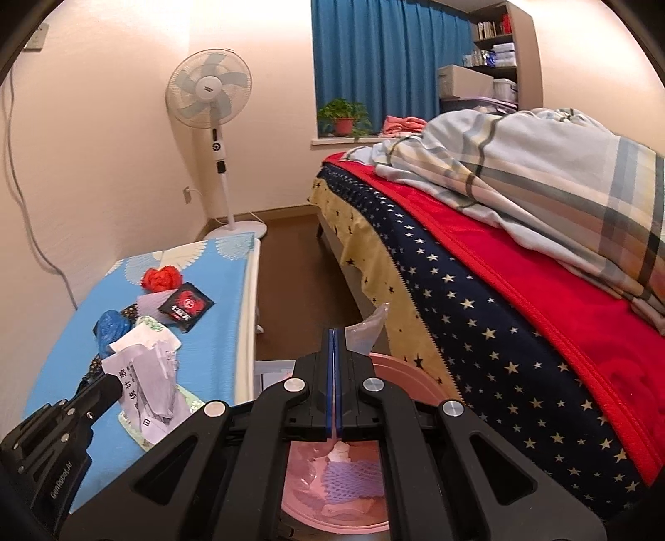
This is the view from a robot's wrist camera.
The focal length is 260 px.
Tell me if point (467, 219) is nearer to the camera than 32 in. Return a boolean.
true

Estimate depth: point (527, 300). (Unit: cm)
18.2 cm

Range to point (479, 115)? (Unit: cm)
37.0 cm

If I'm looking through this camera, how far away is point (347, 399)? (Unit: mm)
74 mm

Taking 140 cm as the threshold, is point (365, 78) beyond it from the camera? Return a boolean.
true

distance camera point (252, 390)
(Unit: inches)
10.7 in

